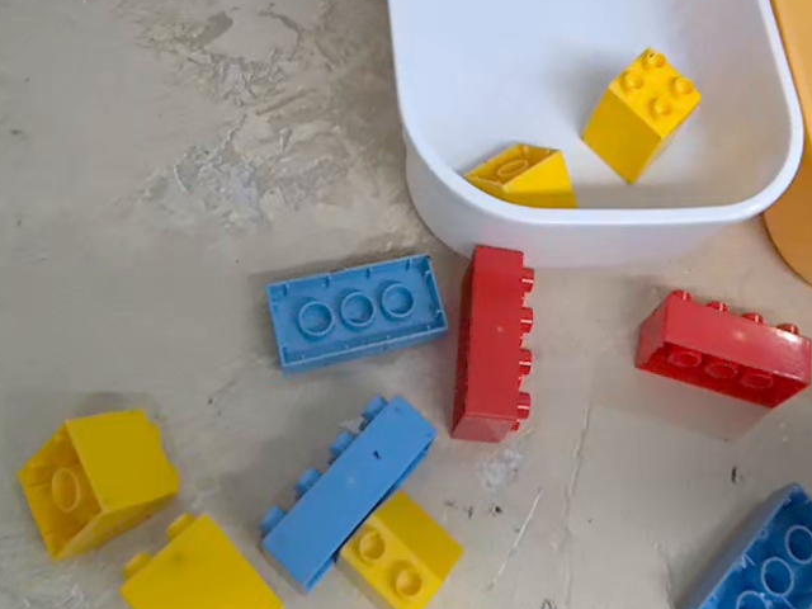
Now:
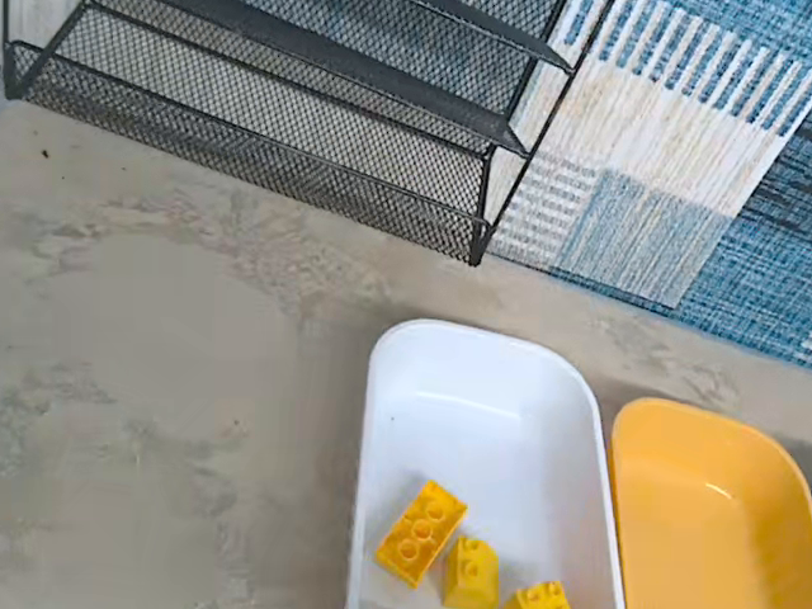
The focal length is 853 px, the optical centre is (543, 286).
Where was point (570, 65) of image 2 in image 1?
out of view
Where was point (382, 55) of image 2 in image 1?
out of view
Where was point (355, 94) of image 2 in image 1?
out of view
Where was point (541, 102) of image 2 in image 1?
out of view
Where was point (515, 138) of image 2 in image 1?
out of view
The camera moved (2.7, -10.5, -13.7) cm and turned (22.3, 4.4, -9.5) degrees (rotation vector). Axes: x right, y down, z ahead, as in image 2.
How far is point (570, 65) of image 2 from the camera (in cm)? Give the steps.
In image 1: out of view, so can't triangulate
Depth by eye ≈ 66.7 cm
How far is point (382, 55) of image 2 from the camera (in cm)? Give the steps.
In image 1: out of view, so can't triangulate
Depth by eye ≈ 66.8 cm
